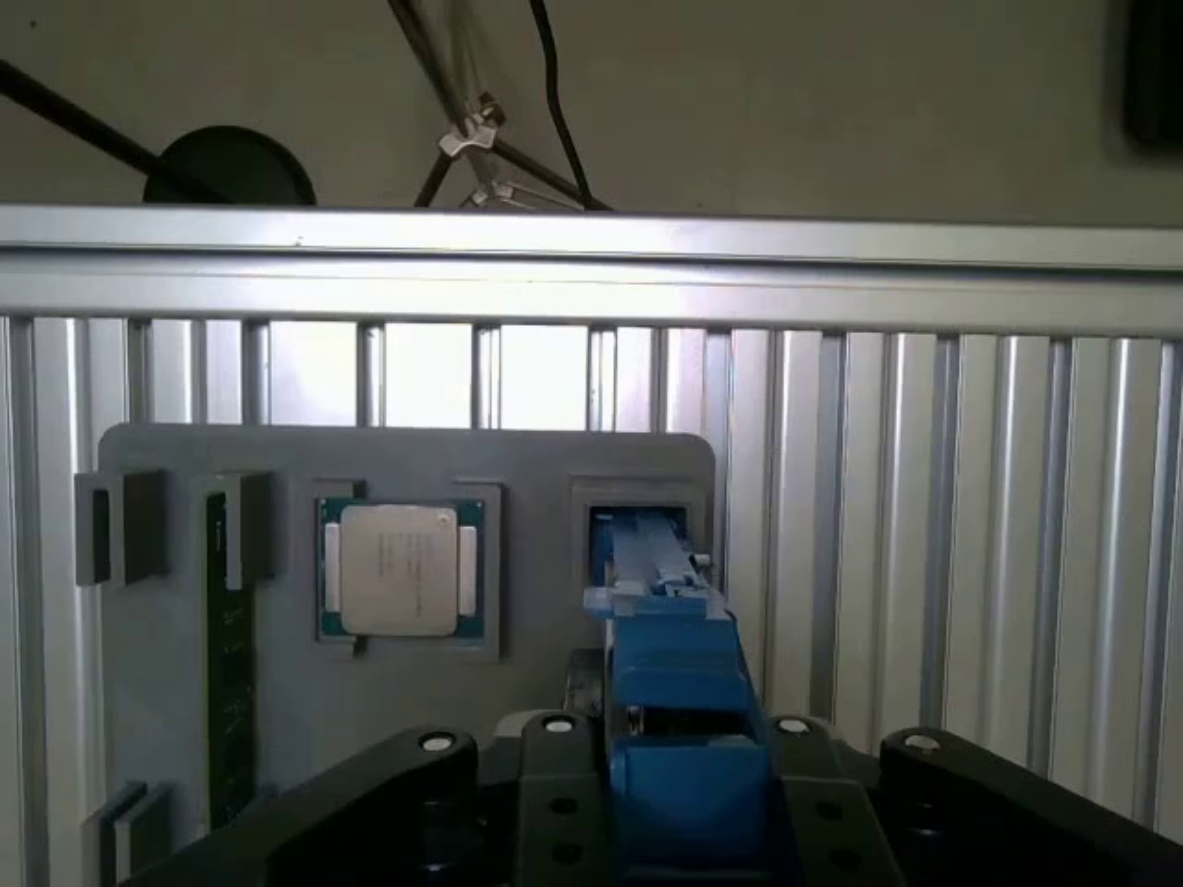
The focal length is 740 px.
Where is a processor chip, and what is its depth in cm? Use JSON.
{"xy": [400, 549], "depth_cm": 23.3}
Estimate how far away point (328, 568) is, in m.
0.235
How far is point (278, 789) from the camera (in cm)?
24.6
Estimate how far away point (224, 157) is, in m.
0.992
